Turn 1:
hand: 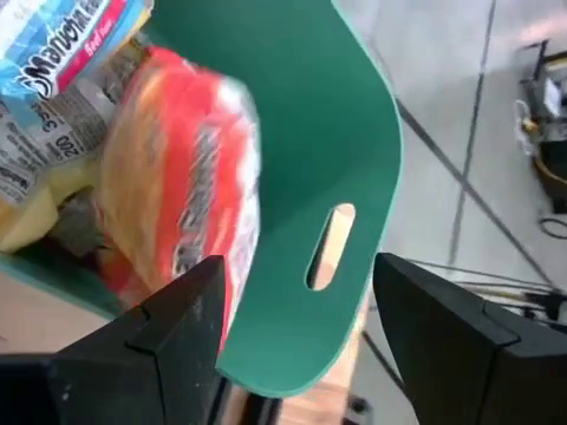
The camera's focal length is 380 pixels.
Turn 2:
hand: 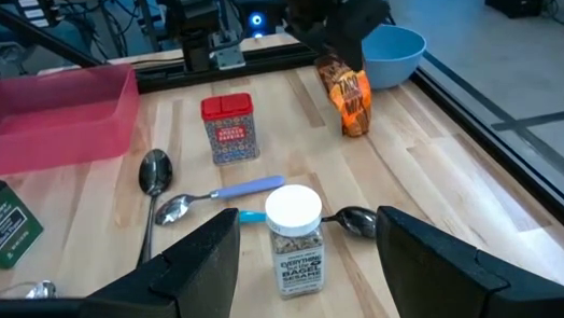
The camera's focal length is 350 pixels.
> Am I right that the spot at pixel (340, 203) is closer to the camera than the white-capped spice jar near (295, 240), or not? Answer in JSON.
{"value": false}
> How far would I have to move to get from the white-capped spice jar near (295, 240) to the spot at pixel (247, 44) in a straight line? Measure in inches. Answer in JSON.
{"value_in": 22.9}
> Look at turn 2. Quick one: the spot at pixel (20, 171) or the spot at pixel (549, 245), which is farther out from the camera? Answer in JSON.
{"value": "spot at pixel (20, 171)"}
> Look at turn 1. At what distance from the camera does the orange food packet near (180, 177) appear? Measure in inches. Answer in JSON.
{"value_in": 5.4}
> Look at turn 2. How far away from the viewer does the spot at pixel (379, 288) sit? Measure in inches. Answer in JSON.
{"value_in": 13.0}
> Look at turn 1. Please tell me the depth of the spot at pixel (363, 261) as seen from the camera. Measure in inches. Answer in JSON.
{"value_in": 8.9}
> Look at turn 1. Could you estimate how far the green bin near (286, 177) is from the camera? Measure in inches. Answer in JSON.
{"value_in": 11.4}
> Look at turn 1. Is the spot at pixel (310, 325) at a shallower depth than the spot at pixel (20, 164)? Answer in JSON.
{"value": false}
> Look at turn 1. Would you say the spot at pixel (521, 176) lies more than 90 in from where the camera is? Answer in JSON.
{"value": true}
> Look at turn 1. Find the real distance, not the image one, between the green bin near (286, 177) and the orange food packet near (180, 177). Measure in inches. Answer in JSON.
{"value_in": 6.1}
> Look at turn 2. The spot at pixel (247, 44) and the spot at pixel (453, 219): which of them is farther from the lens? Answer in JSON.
{"value": "spot at pixel (247, 44)"}
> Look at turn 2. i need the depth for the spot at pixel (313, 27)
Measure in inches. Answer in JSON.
{"value_in": 17.6}
